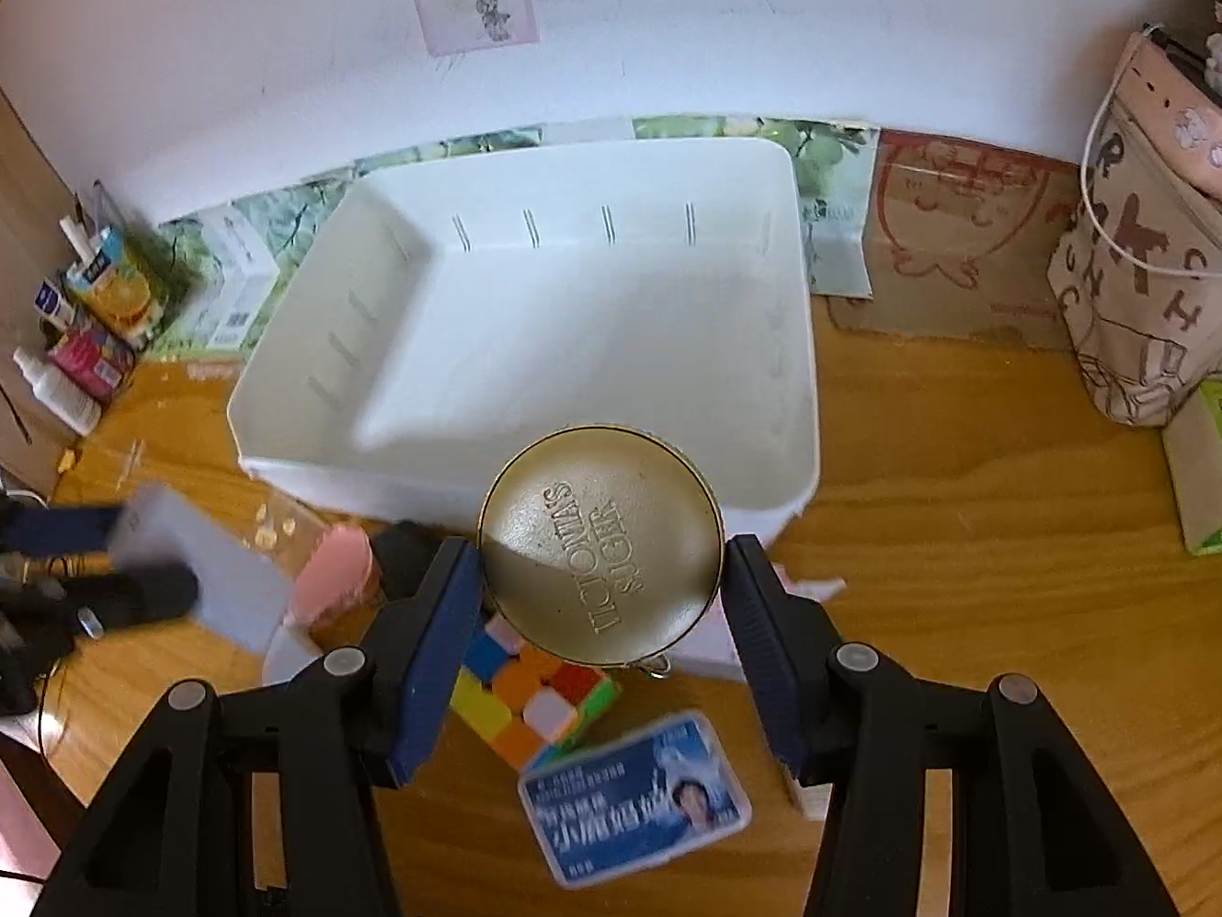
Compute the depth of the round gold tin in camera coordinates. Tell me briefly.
It's roughly 0.113 m from the lens.
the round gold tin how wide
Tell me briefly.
It measures about 0.052 m.
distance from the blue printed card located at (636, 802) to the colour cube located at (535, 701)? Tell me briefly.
Approximately 0.063 m.
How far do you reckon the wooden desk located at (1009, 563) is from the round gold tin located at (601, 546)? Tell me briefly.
Straight line: 0.264 m.
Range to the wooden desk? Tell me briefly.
Looks like 0.244 m.
